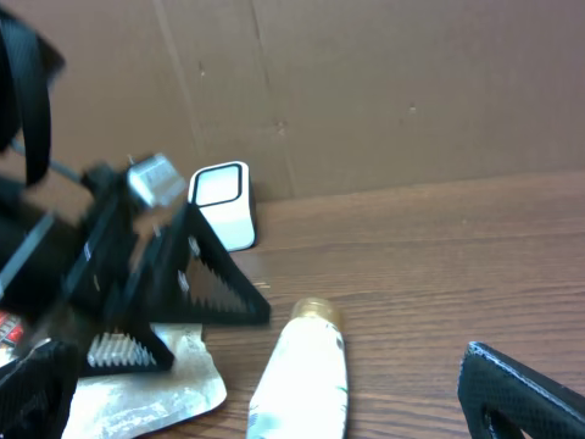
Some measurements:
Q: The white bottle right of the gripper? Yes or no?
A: yes
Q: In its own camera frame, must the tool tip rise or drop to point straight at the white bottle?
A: down
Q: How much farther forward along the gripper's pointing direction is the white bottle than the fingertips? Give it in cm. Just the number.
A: 10.5
